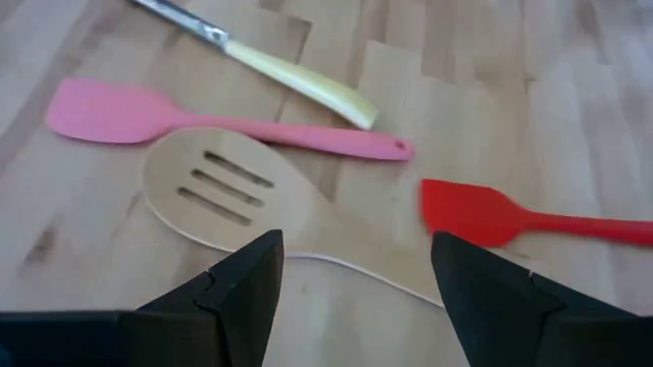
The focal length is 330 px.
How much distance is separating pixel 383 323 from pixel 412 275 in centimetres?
3.0

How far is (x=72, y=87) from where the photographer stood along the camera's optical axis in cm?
18.5

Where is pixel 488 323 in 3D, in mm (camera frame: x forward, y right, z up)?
(76, 37, -32)

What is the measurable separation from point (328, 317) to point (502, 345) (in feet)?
0.329

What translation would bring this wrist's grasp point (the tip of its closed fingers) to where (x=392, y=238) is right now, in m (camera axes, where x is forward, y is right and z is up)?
(0.074, 0.025, -0.010)

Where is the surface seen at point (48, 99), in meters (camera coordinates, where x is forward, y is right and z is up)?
(0.181, -0.156, 0.048)

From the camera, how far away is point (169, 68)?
0.673 ft

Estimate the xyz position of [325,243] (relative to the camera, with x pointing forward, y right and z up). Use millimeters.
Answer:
(173, -2, -29)

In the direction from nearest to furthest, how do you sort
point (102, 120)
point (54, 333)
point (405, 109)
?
point (54, 333), point (102, 120), point (405, 109)

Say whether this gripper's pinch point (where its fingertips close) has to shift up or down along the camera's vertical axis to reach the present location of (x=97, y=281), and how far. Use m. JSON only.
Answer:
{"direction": "down", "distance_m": 0.024}

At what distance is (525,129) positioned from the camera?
0.791 ft

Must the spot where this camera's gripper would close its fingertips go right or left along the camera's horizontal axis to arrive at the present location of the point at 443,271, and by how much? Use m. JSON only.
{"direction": "right", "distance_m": 0.024}

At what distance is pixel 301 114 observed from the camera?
209 mm

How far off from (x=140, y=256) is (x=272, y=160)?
8.1 cm

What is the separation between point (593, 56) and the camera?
0.299 metres

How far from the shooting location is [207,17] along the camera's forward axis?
23.0 centimetres

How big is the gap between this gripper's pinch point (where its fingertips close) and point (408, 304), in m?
0.079

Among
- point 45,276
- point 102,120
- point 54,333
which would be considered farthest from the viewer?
point 102,120

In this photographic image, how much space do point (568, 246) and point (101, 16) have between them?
33.2 centimetres

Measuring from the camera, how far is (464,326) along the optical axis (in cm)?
8.7

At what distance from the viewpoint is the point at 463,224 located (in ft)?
0.632

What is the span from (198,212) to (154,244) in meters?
0.025

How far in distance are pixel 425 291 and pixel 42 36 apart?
26.9 cm

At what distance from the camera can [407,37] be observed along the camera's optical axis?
261 millimetres

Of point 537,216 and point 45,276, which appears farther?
point 537,216

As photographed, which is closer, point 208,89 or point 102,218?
point 102,218

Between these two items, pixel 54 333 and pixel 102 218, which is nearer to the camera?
pixel 54 333
